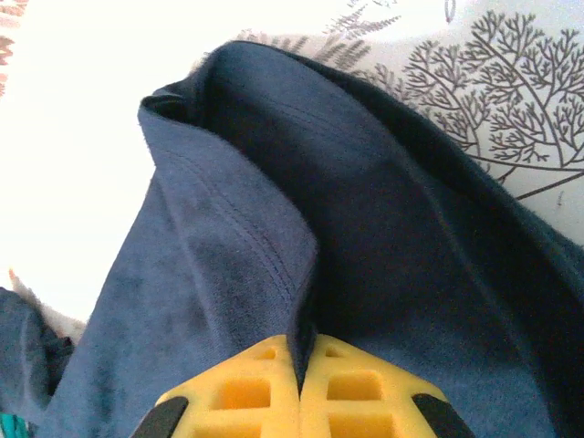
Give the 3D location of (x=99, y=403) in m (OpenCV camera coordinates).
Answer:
(-0.113, 0.108, 0.205)

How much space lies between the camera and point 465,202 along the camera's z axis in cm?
9.3

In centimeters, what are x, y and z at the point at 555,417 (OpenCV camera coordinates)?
(6.2, 4.7, 8.4)

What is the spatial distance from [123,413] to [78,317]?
0.469 feet

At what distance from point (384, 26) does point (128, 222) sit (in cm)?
18.9

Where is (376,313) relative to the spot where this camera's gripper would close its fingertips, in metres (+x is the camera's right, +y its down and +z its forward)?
(0.024, -0.006, 0.017)

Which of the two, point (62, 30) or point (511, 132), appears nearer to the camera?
point (511, 132)

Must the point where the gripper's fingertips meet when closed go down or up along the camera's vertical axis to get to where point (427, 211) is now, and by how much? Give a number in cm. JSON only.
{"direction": "up", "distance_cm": 3.8}

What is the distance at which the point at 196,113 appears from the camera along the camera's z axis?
0.148 meters

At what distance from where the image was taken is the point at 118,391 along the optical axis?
0.200 meters

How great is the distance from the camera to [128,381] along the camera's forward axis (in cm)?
19.6

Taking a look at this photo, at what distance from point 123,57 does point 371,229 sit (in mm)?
187

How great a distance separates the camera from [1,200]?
45.2cm

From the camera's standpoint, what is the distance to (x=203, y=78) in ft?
0.470

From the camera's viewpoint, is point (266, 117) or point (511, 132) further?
point (266, 117)

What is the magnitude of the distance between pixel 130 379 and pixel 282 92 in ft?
0.569

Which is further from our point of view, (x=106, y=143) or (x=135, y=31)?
(x=106, y=143)

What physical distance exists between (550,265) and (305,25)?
0.343ft

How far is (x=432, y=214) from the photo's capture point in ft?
0.328

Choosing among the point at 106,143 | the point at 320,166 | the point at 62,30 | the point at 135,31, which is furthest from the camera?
the point at 62,30

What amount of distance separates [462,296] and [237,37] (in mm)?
127

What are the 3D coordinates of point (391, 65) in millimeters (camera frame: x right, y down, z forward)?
(29, -45, 105)

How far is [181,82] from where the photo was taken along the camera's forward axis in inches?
6.20

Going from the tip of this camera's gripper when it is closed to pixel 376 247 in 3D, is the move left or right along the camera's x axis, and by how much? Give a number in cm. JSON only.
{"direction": "right", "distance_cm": 2.4}

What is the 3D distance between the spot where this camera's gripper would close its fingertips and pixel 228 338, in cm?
5.3

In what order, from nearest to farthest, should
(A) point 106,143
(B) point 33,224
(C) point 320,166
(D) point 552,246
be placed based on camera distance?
1. (D) point 552,246
2. (C) point 320,166
3. (A) point 106,143
4. (B) point 33,224

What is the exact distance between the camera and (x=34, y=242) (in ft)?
1.220
